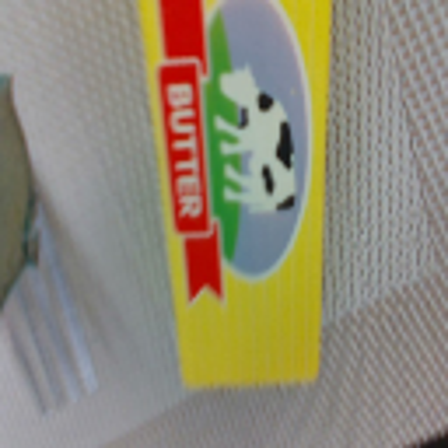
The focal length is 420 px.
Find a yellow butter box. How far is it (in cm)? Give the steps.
Pixel: (239, 89)
Edges: (162, 194), (323, 194)
Size in pixels = 323 - 162 = 161 px
Physical size ≈ 3.0 cm
Distance from the camera = focal length * physical size / size in pixels = 420 * 3.0 / 161 = 7.8 cm
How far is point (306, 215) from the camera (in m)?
0.080
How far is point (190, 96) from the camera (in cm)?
7.4
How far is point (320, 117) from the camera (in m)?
0.075
